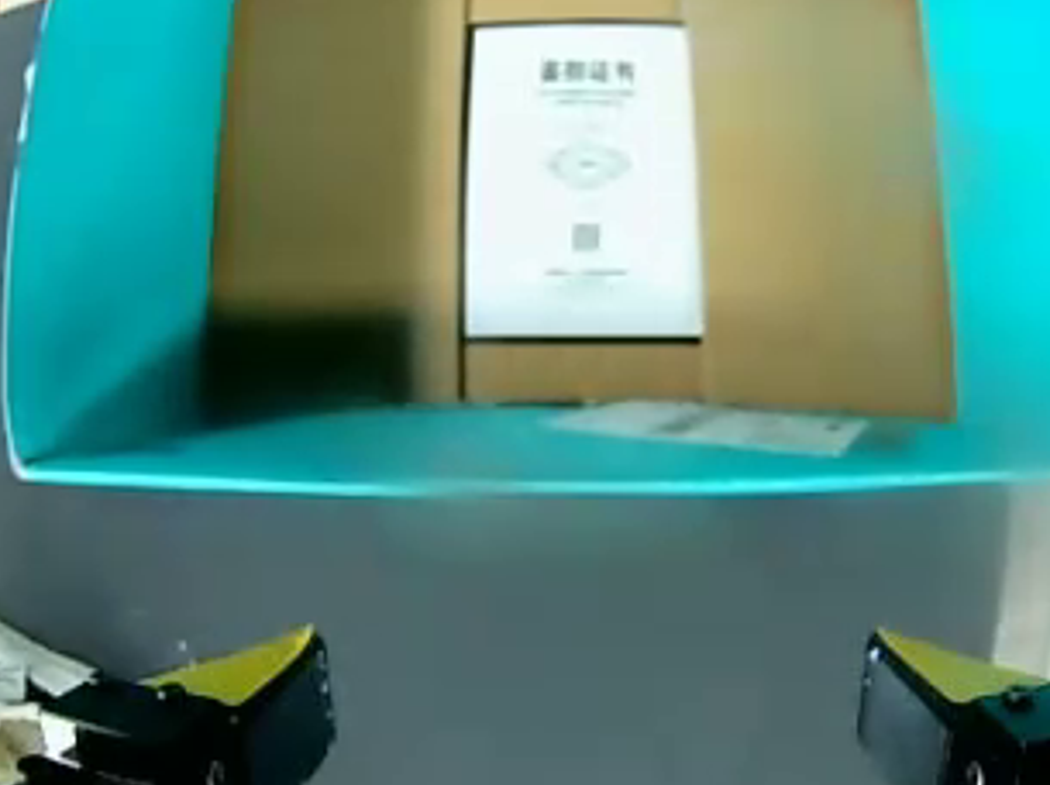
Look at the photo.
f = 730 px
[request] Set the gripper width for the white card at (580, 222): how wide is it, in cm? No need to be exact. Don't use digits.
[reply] Eleven centimetres
